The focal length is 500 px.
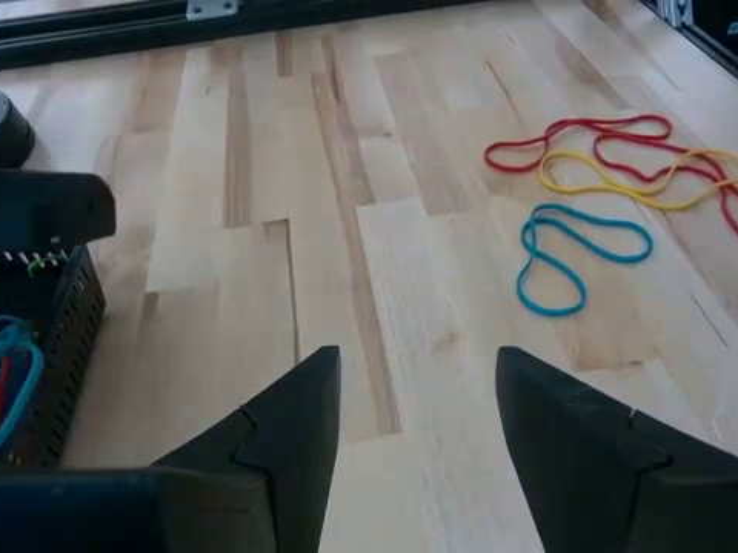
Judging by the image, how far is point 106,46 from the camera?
0.49 meters

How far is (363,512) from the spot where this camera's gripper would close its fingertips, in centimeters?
12.4

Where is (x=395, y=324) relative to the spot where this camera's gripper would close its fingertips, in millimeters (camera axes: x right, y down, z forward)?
(3, 5, 154)

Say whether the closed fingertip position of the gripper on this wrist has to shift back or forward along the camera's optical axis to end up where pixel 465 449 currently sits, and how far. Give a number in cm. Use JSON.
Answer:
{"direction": "forward", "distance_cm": 10.9}

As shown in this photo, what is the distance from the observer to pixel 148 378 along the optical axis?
0.25m

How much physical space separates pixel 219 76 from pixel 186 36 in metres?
0.08

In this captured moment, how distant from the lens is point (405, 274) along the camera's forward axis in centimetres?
28.4

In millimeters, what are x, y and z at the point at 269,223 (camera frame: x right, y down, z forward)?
(-63, -34, 320)

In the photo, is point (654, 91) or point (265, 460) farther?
point (654, 91)

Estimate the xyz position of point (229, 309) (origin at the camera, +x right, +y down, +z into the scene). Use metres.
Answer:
(-0.077, 0.018, 0.278)

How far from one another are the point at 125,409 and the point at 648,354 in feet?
0.84

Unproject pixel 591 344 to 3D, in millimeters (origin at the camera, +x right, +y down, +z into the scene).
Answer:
(111, 34, 246)

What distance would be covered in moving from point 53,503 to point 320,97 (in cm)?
41.1

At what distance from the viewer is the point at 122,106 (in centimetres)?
42.7

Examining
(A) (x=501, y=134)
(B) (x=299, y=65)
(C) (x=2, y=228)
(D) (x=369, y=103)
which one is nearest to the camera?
(C) (x=2, y=228)

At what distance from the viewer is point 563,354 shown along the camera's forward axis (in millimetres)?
244

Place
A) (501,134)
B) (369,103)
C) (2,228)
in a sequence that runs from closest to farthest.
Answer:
(2,228)
(501,134)
(369,103)

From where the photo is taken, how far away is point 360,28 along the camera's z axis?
0.49 m

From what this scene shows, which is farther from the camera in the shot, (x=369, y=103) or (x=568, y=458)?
(x=369, y=103)

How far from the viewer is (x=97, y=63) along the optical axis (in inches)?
18.90

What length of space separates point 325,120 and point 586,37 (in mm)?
254

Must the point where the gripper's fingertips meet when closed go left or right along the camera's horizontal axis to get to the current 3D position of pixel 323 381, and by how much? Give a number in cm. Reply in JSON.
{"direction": "left", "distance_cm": 1.9}

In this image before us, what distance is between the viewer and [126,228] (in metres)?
0.33

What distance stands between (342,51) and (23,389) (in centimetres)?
38.5

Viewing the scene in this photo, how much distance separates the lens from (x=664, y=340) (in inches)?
9.63

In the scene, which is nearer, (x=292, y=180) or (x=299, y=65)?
(x=292, y=180)

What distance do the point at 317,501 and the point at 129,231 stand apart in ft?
0.96
